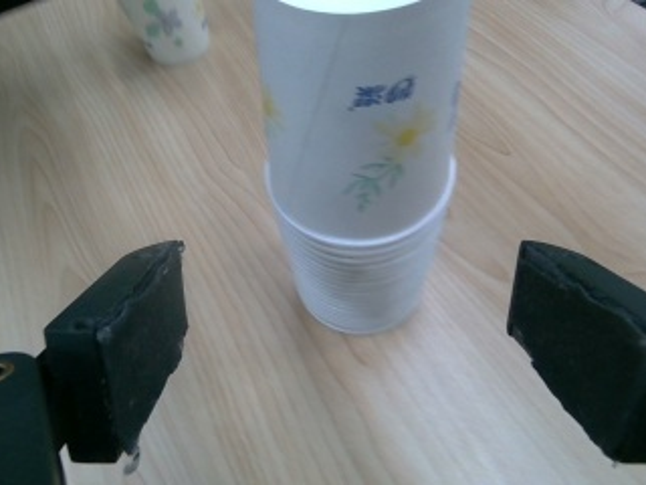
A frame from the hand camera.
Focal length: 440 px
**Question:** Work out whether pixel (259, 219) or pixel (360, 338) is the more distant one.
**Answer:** Pixel (259, 219)

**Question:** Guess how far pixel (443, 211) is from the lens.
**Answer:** 16.7 cm

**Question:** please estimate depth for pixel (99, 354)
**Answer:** 6.2 cm

